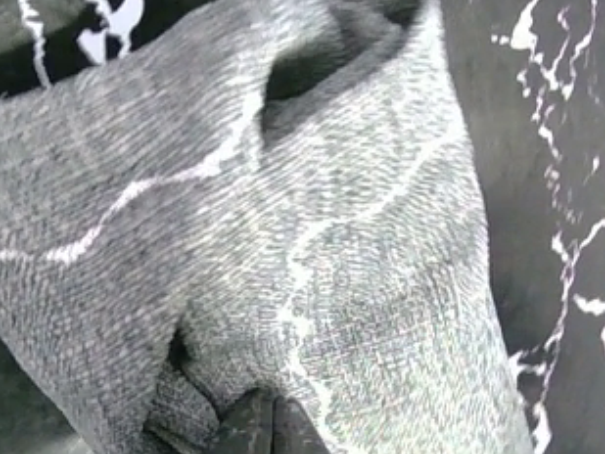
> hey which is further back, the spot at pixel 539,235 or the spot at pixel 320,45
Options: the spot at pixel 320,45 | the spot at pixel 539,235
the spot at pixel 539,235
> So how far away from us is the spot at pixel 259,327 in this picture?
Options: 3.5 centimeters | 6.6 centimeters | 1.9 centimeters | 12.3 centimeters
12.3 centimeters
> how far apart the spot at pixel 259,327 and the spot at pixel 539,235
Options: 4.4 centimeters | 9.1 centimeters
9.1 centimeters
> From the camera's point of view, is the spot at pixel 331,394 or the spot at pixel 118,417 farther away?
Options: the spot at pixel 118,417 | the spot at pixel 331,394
the spot at pixel 331,394
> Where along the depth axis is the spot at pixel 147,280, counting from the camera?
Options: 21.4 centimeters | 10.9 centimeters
10.9 centimeters
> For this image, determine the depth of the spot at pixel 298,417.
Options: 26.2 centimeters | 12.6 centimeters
12.6 centimeters
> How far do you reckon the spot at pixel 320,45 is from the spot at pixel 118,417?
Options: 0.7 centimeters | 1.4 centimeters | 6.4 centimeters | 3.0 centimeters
6.4 centimeters
